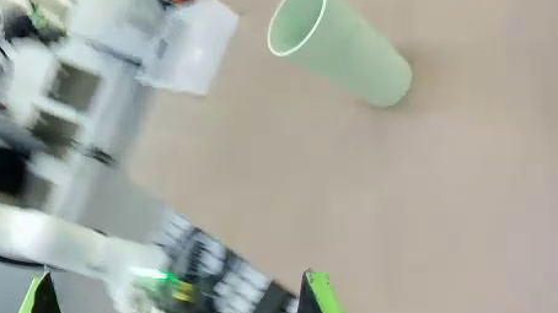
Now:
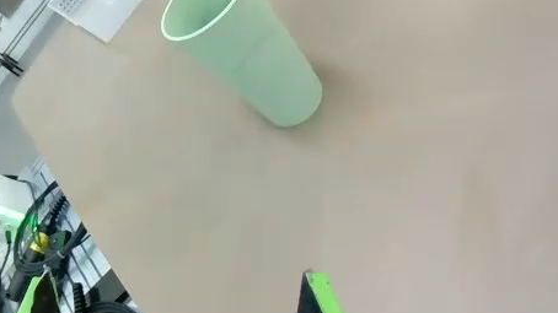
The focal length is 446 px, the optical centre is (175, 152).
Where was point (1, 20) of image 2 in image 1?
[79, 118]
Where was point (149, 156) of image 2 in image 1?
[277, 172]
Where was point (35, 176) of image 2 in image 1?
[161, 236]
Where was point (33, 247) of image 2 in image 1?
[180, 297]
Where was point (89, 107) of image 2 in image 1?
[206, 153]
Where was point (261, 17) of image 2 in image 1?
[344, 16]
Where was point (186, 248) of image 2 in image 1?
[334, 232]
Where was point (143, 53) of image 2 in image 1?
[242, 93]
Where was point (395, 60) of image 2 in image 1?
[454, 23]
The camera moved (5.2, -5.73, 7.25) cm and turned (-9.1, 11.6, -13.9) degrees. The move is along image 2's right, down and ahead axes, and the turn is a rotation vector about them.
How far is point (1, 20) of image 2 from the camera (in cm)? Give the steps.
Match in image 1: (79, 118)
Lens distortion: too large to triangulate
Depth by eye ≈ 361.0 cm
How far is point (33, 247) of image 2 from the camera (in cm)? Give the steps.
Match in image 1: (180, 297)
Lens distortion: too large to triangulate
Depth by eye ≈ 87.0 cm
